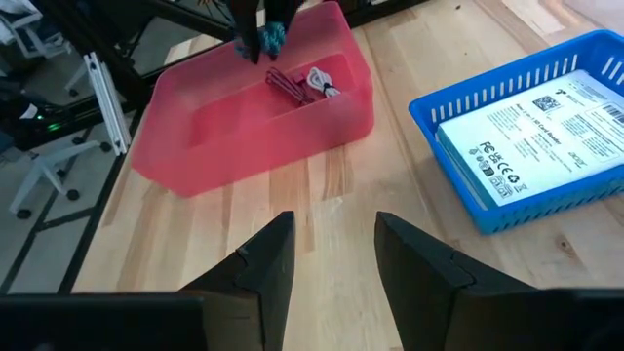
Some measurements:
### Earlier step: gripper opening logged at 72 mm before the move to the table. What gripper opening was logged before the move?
72 mm

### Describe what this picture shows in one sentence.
A wrist or gripper camera looks past two black gripper fingers at a wooden tabletop with a red bin holding bundled cords and a blue basket holding a white printed box or packet, while another dark gripper reaches over the red bin.

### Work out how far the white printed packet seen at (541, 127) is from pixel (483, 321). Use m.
0.227 meters.

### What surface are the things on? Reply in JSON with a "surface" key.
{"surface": "light wooden tabletop"}

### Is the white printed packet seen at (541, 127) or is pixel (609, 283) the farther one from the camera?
The white printed packet seen at (541, 127).

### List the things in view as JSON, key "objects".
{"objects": ["red bin", "dark red bundled cord", "white bundled cord", "blue basket", "white printed box or packet", "black gripper fingers", "second dark gripper", "wooden table", "chair bases with casters"]}

